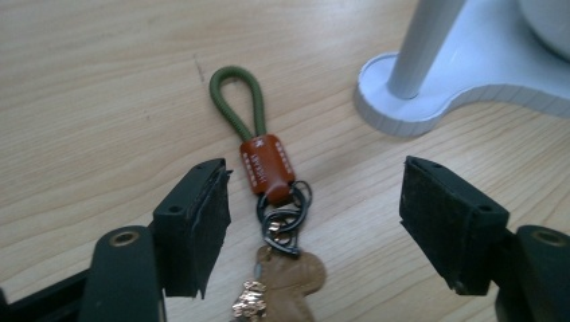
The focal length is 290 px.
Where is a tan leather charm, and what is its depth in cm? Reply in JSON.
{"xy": [292, 275], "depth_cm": 14.4}
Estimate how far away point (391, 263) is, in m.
0.149
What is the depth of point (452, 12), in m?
0.132
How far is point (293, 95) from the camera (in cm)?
19.9
